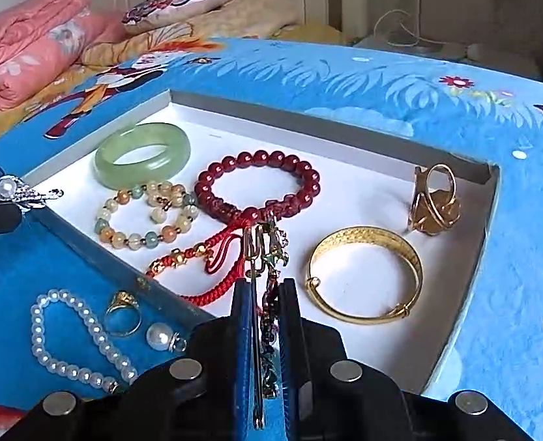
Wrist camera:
Input: Let me know the depth of pixel (x=38, y=17). Tell me briefly.
Output: The camera sees pixel (x=38, y=17) at a depth of 992 mm.
Input: For this image, determine the depth of pixel (x=448, y=121). Tell me briefly.
Output: Pixel (x=448, y=121) is at a depth of 334 mm.
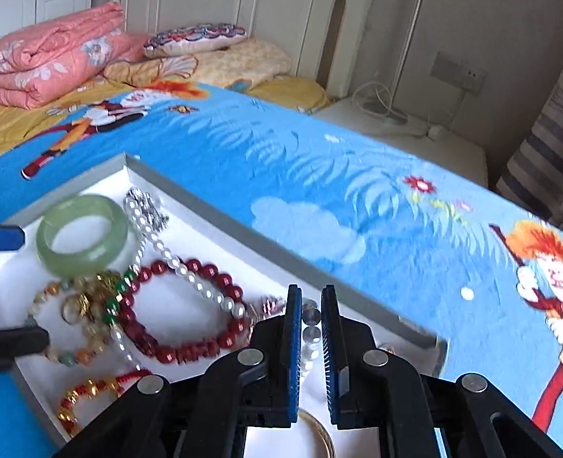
Input: Let me know the depth of pixel (x=547, y=302). Tell me briefly.
Output: The camera sees pixel (x=547, y=302) at a depth of 224 mm.
Input: For this image, determine the depth of pixel (x=542, y=69). Tell me briefly.
Output: Pixel (x=542, y=69) is at a depth of 643 mm.
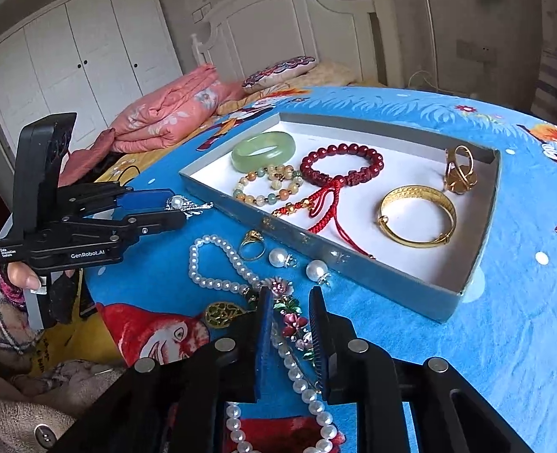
Input: Let me know the depth of pixel (x=84, y=258). Tell me briefly.
Output: The camera sees pixel (x=84, y=258) at a depth of 145 mm.
Input: For this image, determine the depth of pixel (x=511, y=176). Tell me briefly.
Output: Pixel (x=511, y=176) is at a depth of 183 mm.
